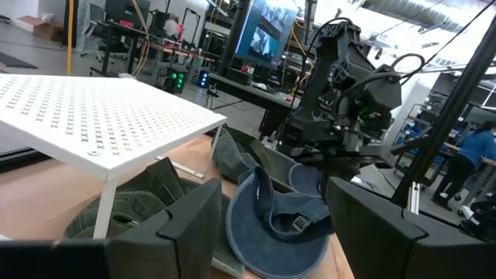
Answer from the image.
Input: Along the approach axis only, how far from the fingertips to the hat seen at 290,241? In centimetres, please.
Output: 20.5 centimetres
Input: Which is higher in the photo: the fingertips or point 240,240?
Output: the fingertips
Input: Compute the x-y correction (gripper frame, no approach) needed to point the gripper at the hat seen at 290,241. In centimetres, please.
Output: 4.9 centimetres to the right and 21.2 centimetres down
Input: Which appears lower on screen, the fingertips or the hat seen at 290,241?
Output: the hat seen at 290,241
